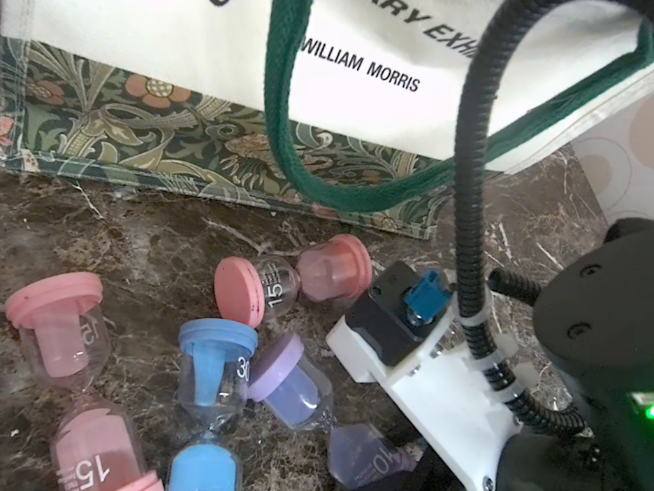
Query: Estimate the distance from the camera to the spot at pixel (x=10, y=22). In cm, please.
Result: The depth of the spot at pixel (x=10, y=22) is 17.7 cm.
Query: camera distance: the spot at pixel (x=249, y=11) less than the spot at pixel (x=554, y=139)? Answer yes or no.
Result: Yes
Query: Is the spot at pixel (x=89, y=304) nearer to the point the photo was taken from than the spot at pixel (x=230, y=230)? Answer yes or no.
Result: Yes
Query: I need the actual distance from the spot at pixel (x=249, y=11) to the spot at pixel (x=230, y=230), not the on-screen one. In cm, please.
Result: The spot at pixel (x=230, y=230) lies at a distance from the spot at pixel (x=249, y=11) of about 14.2 cm.
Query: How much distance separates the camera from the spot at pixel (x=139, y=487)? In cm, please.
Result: Relative to the camera, the spot at pixel (x=139, y=487) sits at a depth of 19.0 cm.
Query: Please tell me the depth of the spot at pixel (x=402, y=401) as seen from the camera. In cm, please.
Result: The spot at pixel (x=402, y=401) is at a depth of 21.2 cm.
